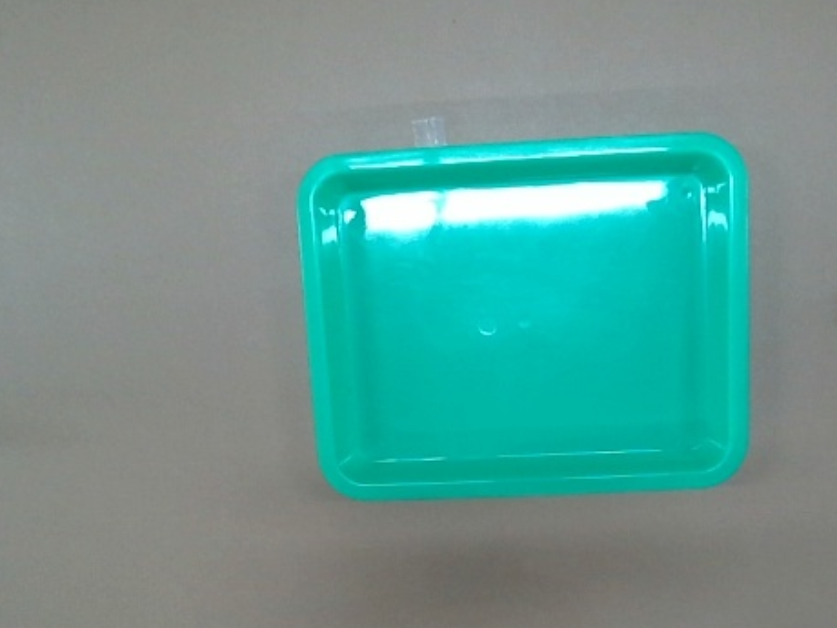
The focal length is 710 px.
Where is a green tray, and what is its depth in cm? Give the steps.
Position in the image: (528, 308)
Opposite edges: (309, 327), (747, 308)
Size in the image = √((747 - 309)² + (327 - 308)²) = 438 px
Physical size ≈ 32.8 cm
Distance from the camera = focal length · physical size / size in the image = 710 · 32.8 / 438 = 53.2 cm
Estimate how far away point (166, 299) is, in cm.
56.8
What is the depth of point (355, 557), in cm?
59.5
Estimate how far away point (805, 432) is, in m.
0.56
